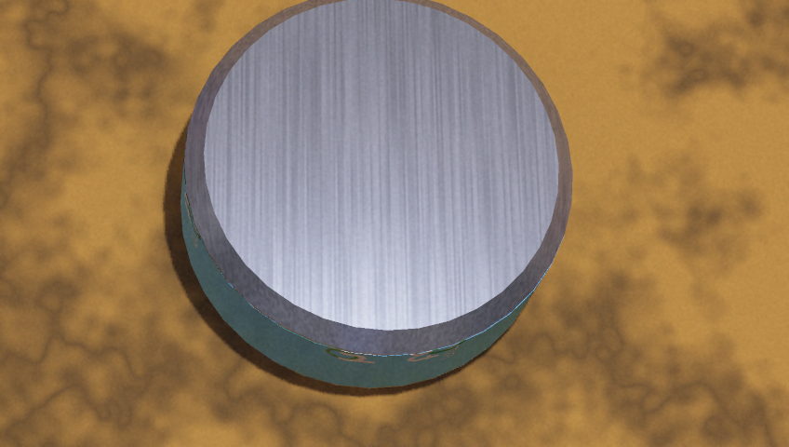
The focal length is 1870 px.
Input: How far off is pixel (243, 133) from whoever took this picture? Round it. Answer in a sentence.
Output: The distance between the lens and pixel (243, 133) is 40 cm.
Input: How far off is the can located at (373, 189) from whoever took this picture? Round it. Answer in a sentence.
Output: The distance between the lens and the can located at (373, 189) is 40 cm.
Input: How far off is pixel (424, 278) from whoever took this picture? Round it. Answer in a sentence.
Output: The distance between the lens and pixel (424, 278) is 39 cm.
Input: How far off is pixel (404, 353) from whoever took this picture? Round it. Answer in a sentence.
Output: The distance between the lens and pixel (404, 353) is 39 cm.
Input: How far off is pixel (247, 278) from whoever took this picture? Round it. Answer in a sentence.
Output: The distance between the lens and pixel (247, 278) is 39 cm.
Input: How far off is pixel (524, 326) from whoever took this picture? Round it. Answer in a sentence.
Output: The distance between the lens and pixel (524, 326) is 43 cm.
